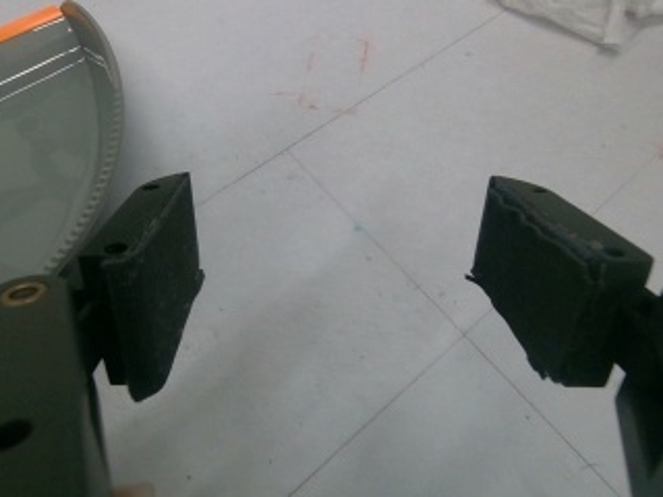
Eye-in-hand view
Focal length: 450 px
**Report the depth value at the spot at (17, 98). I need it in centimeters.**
17.5 cm

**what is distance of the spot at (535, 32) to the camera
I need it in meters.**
0.206 m

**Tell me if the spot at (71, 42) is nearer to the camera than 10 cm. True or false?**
false

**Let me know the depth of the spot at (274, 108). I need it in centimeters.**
18.1 cm

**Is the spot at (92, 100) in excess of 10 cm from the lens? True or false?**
true

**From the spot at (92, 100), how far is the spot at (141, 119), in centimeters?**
2.3 cm

